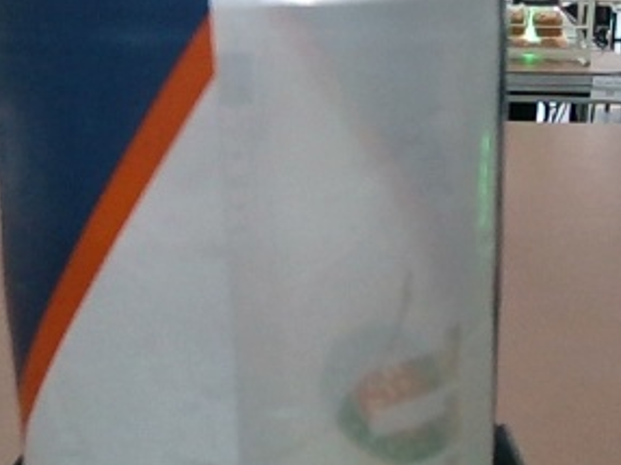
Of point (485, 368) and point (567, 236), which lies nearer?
point (485, 368)

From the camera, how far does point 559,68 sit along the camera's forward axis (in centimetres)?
178.5

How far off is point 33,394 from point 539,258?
0.54 meters

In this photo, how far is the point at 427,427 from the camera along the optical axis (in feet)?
0.33

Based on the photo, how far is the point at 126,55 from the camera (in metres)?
0.08

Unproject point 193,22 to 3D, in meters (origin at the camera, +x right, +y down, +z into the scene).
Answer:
(-0.011, -0.021, 0.081)

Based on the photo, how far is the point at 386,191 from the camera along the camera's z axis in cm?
9.0

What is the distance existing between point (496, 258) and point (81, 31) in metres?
0.06

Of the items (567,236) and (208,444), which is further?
(567,236)

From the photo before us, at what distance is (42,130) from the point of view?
0.295 feet

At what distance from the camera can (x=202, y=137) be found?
0.278ft

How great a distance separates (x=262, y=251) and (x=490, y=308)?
3.5 centimetres

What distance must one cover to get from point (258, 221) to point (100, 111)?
20 millimetres

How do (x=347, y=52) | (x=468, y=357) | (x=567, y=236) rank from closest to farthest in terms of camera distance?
(x=347, y=52) < (x=468, y=357) < (x=567, y=236)

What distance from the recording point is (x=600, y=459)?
0.36 meters

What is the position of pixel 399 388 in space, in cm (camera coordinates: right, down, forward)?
(1.0, 1.8, 9.8)

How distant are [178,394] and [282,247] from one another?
20 millimetres

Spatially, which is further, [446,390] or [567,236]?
[567,236]

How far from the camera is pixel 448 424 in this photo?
0.10 meters

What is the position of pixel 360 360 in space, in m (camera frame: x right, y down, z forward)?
(0.006, 0.014, 0.094)

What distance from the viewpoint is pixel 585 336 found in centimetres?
47.9

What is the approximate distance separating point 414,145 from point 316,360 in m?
0.03

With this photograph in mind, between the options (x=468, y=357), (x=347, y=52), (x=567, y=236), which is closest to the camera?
(x=347, y=52)
